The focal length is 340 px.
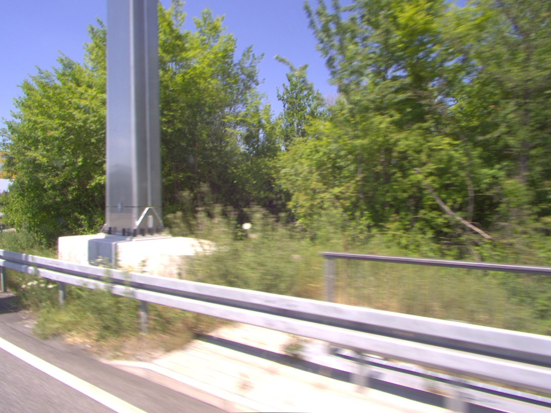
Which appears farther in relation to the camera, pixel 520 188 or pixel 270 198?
pixel 270 198

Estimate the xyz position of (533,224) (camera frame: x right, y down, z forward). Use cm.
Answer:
(480, 34, 642)

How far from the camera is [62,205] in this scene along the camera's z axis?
12.1m

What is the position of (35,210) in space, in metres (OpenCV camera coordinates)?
(-8.31, 0.15, 11.49)

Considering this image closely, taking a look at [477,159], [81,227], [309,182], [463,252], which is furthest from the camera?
[81,227]

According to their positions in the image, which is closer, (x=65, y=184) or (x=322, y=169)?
(x=322, y=169)

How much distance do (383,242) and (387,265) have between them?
4.00 ft

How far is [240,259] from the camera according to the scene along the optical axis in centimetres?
444

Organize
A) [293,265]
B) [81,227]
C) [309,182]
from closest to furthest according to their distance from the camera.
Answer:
[293,265]
[309,182]
[81,227]

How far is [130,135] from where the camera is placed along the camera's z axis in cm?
727

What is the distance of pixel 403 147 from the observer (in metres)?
7.79

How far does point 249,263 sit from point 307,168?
18.6ft

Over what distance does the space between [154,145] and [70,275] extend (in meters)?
3.69

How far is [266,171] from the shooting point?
1253 centimetres

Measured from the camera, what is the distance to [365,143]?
7887 mm

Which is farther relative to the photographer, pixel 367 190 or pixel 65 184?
pixel 65 184

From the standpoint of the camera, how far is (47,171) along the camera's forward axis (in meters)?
12.5

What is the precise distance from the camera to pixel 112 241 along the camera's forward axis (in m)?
6.97

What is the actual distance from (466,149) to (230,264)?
6.84 meters

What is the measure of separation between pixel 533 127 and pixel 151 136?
8.60 m

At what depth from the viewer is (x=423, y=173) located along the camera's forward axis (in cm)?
828

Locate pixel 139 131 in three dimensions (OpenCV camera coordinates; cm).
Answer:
(-296, -158, 733)

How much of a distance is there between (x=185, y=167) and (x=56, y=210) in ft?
21.6
